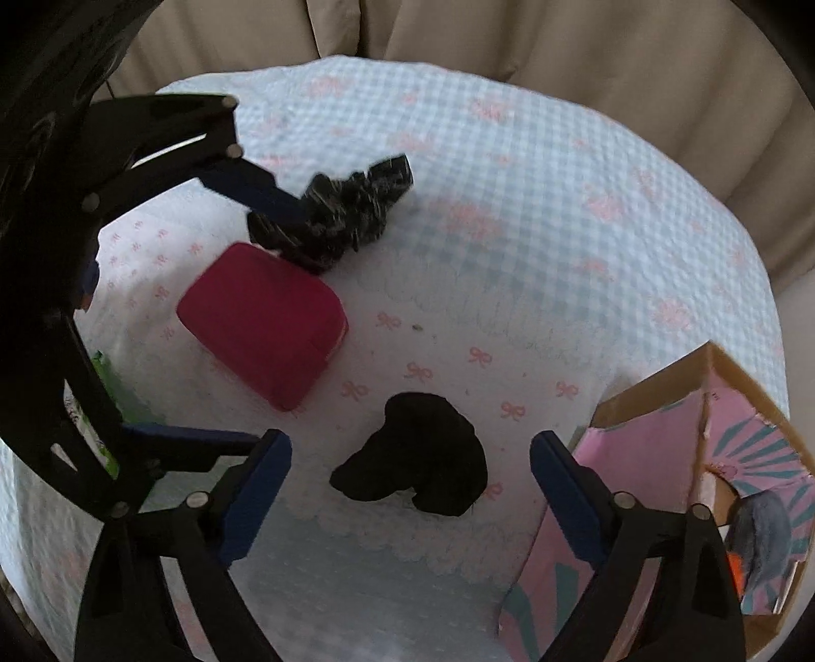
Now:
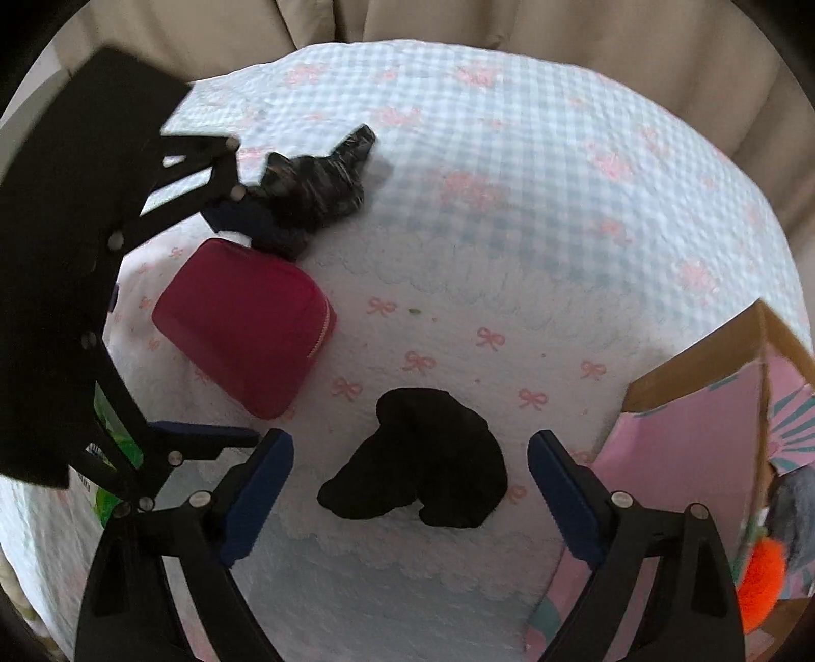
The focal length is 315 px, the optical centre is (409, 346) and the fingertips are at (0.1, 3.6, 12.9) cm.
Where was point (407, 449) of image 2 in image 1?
[407, 444]
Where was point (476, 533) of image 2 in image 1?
[458, 523]
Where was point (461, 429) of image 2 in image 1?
[455, 431]
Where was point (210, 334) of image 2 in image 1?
[230, 329]
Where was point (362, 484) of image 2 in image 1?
[366, 478]
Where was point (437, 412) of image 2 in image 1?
[435, 415]
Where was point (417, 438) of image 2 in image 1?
[417, 435]
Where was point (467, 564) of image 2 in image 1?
[450, 550]
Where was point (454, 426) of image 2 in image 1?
[449, 428]
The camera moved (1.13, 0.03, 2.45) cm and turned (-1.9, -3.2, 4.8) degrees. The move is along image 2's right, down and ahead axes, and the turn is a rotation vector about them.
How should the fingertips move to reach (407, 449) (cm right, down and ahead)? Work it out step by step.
Match in image 1: (407, 444)
Lens distortion: small
Without the rotation = (407, 444) rotated by (1.9, 3.2, -4.8) degrees = (432, 432)
Shift in x = 432 - 407 = 25 px
Pixels from centre = 432 - 409 = 23 px
Depth = (focal length × move right - pixels from centre × move ahead) / shift = (315 × 1.13 - 23 × 2.45) / 25 = (355.95 - 56.35) / 25 = 299.6 / 25 = 12.0 cm
Right of the camera ≈ -0.1 cm
Down from the camera ≈ 4.1 cm
Offset = (right, down, depth) - fingertips = (-0.1, 4.1, 12.0) - (0.1, 3.6, 12.9) = (-0.2, 0.5, -0.9) cm
Between the fingers? yes
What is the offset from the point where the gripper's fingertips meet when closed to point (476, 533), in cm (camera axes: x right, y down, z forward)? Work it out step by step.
Match in image 1: (458, 523)
Lens distortion: too large to triangulate
Estimated depth ≈ 12.1 cm
Right of the camera ≈ 3.0 cm
Down from the camera ≈ 8.4 cm
Offset = (right, down, depth) - fingertips = (3.0, 8.4, 12.1) - (0.1, 3.6, 12.9) = (2.9, 4.8, -0.8) cm
Between the fingers? no
